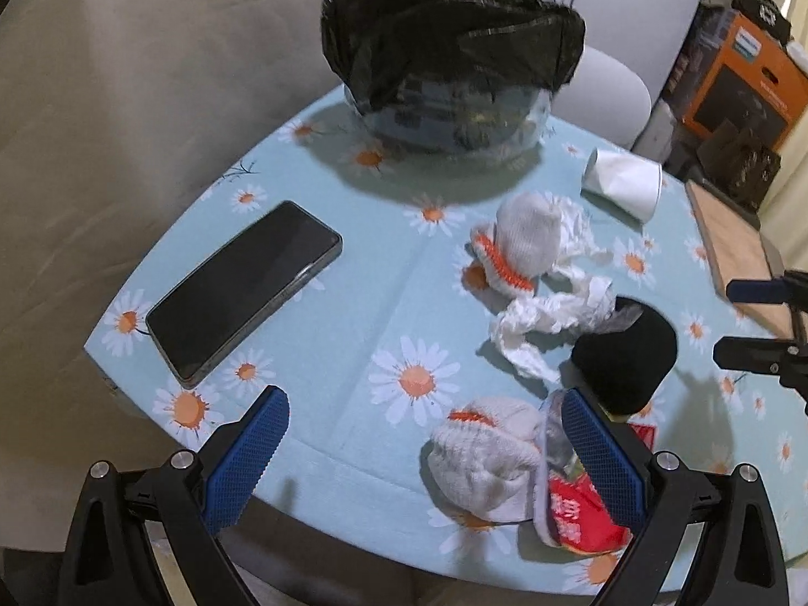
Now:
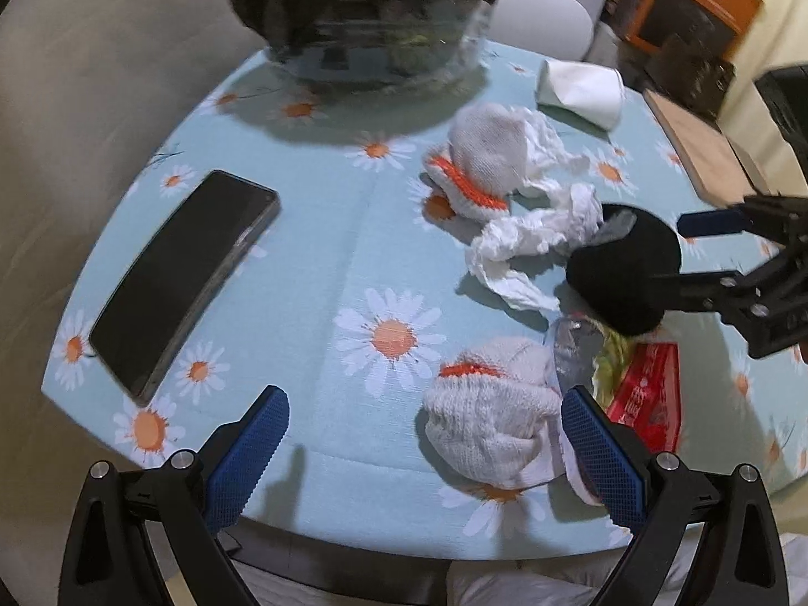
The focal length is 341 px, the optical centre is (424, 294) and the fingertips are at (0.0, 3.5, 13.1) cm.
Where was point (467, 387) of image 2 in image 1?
[467, 430]
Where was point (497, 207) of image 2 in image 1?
[524, 287]
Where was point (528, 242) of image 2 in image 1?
[543, 322]
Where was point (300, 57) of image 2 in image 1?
[378, 113]
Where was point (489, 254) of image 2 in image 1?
[509, 327]
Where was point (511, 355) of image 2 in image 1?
[508, 412]
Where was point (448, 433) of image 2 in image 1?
[445, 463]
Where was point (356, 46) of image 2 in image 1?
[429, 116]
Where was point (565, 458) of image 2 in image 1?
[536, 504]
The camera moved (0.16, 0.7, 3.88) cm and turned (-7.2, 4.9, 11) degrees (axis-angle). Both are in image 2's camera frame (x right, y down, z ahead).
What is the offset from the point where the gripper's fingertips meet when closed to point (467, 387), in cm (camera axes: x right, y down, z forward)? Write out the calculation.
In image 1: (467, 430)
Lens distortion: too large to triangulate
Depth ≈ 13.2 cm
Right of the camera = (x − centre x) × depth ÷ focal length = (467 − 424) × 13.2 ÷ 341 = 1.7 cm
Down from the camera = (y − centre y) × depth ÷ focal length = (387 − 294) × 13.2 ÷ 341 = 3.6 cm
Offset = (right, down, depth) − fingertips = (1.7, 3.6, 13.2) − (0.0, 3.5, 13.1) = (1.7, 0.1, 0.1) cm
Is that point where the fingertips would close? yes
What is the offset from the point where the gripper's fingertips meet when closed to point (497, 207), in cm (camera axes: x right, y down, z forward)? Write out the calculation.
In image 1: (524, 287)
Lens distortion: too large to triangulate
Depth ≈ 19.8 cm
Right of the camera ≈ 4.5 cm
Down from the camera ≈ -5.3 cm
Offset = (right, down, depth) − fingertips = (4.5, -5.3, 19.8) − (0.0, 3.5, 13.1) = (4.5, -8.8, 6.7) cm
Is that point where the fingertips would close? no
